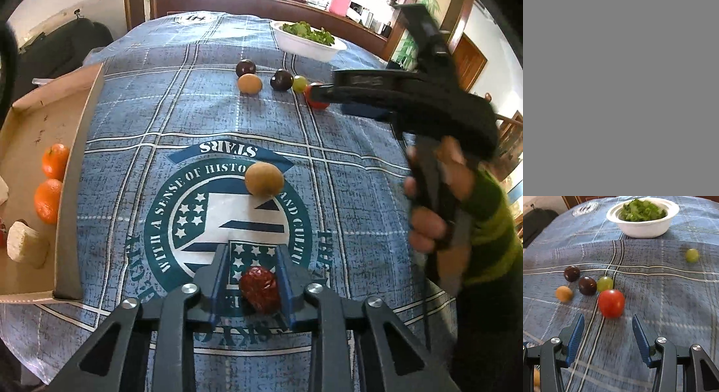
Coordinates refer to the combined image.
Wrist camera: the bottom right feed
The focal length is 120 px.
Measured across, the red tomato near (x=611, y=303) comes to 3 centimetres.
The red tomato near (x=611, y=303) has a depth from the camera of 14 centimetres.
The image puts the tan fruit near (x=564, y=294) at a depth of 18 centimetres.
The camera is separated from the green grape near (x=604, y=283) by 17 centimetres.
